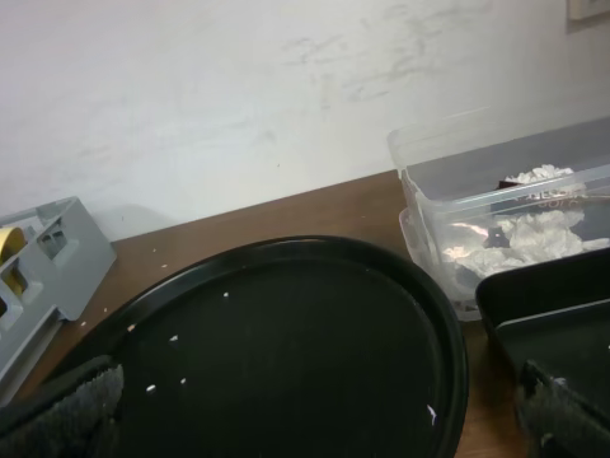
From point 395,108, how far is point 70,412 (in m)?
0.580

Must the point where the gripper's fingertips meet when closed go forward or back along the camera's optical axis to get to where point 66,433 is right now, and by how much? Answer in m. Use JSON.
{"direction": "back", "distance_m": 0.018}

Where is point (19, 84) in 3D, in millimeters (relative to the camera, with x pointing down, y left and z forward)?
(-200, 395, 577)

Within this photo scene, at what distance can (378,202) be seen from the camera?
55.0 centimetres

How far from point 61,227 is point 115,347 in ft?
0.665

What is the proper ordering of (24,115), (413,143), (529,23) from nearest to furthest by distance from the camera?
(413,143) → (529,23) → (24,115)

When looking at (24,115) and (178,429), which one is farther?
(24,115)

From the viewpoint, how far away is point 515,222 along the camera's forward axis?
0.287 m

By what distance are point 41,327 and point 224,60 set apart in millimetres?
393

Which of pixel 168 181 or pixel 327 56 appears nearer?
pixel 327 56

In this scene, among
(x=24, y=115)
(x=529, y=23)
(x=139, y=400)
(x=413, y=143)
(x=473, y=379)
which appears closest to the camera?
(x=473, y=379)

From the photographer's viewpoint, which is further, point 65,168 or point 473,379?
point 65,168

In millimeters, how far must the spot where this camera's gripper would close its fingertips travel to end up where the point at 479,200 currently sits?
221

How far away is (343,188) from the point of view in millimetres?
622

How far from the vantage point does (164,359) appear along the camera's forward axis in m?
0.387

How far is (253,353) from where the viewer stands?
0.361 m

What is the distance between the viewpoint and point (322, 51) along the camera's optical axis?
21.82 inches

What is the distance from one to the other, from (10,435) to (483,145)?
465mm

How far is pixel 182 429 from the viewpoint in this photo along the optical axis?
12.28 inches

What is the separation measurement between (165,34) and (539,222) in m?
0.502

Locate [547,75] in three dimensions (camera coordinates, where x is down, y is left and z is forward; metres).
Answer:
(-0.216, -0.341, 0.566)

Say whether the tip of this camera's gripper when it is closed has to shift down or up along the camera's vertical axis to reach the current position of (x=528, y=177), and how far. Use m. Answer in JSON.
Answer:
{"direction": "up", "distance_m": 0.088}

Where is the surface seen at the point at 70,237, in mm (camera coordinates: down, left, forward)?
(11, 305, 543)

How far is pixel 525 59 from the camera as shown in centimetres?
55.7

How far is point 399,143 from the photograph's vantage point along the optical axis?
17.11 inches

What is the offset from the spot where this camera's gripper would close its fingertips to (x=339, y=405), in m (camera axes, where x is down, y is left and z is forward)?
(0.090, -0.022, 0.195)

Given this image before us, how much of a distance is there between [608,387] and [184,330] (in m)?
0.351
